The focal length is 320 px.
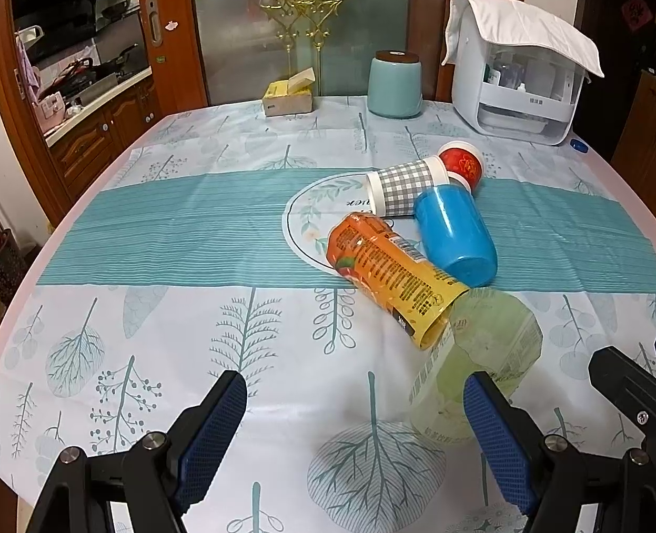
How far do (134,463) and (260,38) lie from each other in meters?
0.86

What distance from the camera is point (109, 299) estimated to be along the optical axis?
12.38 inches

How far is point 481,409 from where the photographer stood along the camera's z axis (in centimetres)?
8.8

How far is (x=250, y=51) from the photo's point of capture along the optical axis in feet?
2.19

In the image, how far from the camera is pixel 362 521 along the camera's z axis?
169 mm

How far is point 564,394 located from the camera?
0.21 meters

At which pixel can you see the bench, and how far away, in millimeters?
(153, 408), 230 millimeters

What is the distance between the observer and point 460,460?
192 millimetres

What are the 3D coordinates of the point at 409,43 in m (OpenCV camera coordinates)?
(0.188, -0.560, 0.651)

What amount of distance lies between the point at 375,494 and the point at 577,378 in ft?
0.70

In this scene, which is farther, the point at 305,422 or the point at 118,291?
the point at 118,291

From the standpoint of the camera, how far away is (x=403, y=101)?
0.57 m

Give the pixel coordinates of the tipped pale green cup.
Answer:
(480, 355)

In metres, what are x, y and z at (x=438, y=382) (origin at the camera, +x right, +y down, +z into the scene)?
(0.061, 0.064, 0.164)

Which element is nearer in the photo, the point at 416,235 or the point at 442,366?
the point at 442,366

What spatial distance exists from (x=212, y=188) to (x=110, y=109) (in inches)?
57.60

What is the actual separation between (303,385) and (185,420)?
17.2cm

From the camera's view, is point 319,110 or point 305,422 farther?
point 319,110

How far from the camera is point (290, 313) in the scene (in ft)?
0.96
